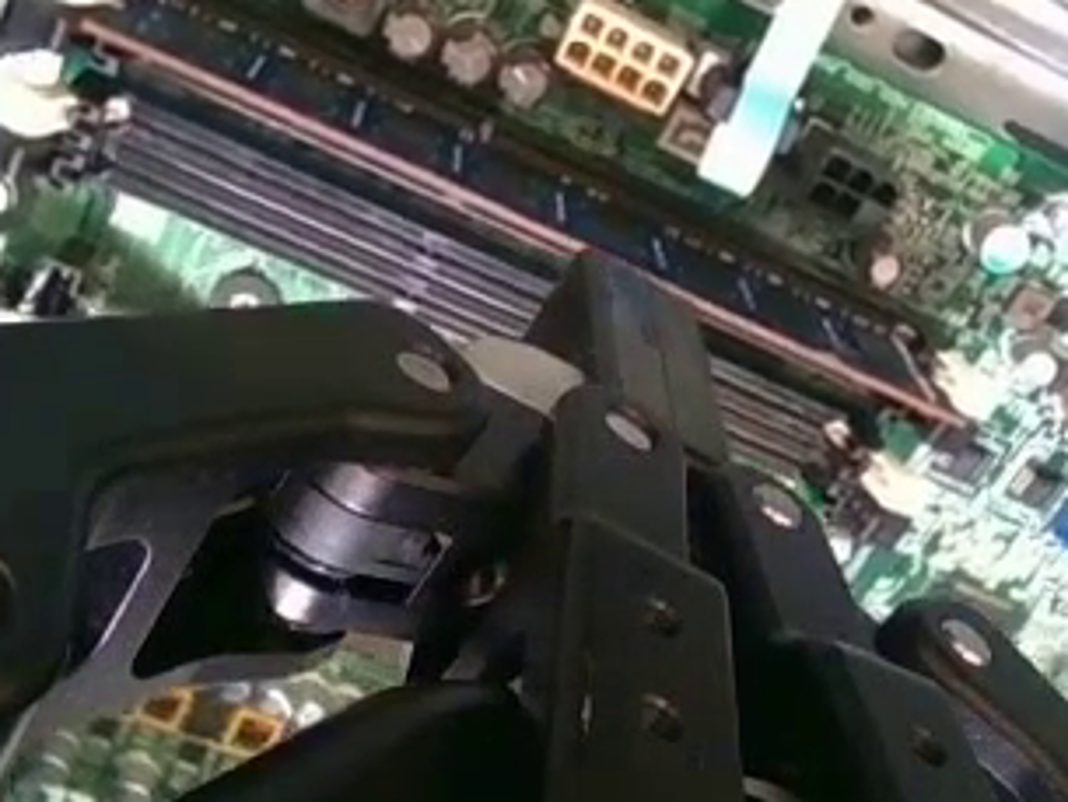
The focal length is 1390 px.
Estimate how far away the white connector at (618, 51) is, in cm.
19.9
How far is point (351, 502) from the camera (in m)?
0.10
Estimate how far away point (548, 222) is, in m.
0.19
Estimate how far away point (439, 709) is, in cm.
8.6
